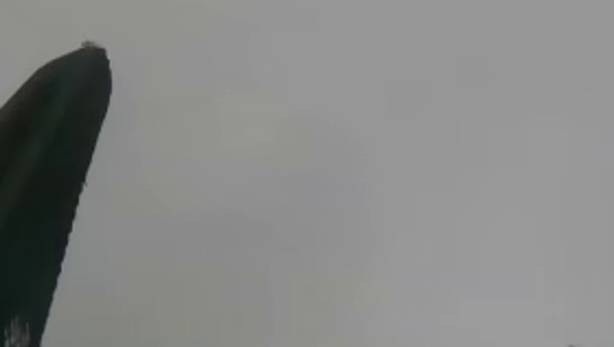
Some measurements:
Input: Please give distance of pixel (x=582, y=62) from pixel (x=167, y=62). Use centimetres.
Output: 20.2 cm.
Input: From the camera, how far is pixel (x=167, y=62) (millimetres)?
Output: 333 mm.
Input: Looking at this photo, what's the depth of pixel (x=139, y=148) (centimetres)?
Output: 29.7 cm.
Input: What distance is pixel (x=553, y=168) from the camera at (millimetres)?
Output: 298 mm.
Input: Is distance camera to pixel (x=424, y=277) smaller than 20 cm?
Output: Nope.
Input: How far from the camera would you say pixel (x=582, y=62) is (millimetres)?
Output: 346 mm.
